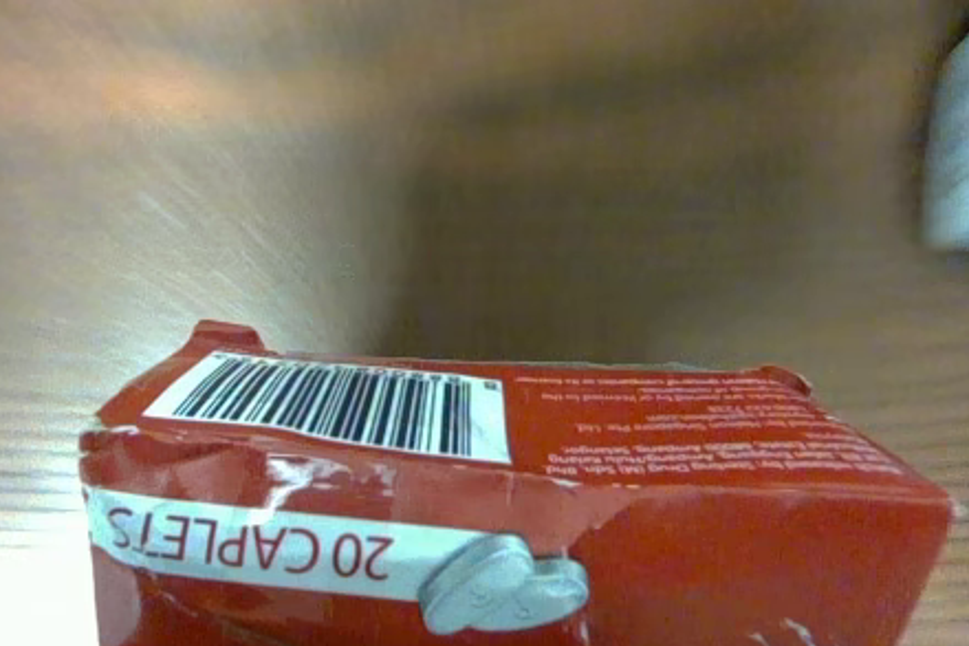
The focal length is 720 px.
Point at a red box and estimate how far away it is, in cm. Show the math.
Pixel: (481, 576)
Endpoints: (92, 556), (931, 562)
Span in pixels = sqrt((931 - 92)^2 + (562 - 556)^2) = 839 px
Actual span: about 6.6 cm
Distance from the camera = focal length * actual span / span in pixels = 720 * 6.6 / 839 = 5.7 cm
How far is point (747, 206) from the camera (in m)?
0.138
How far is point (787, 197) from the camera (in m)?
0.138
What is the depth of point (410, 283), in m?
0.139
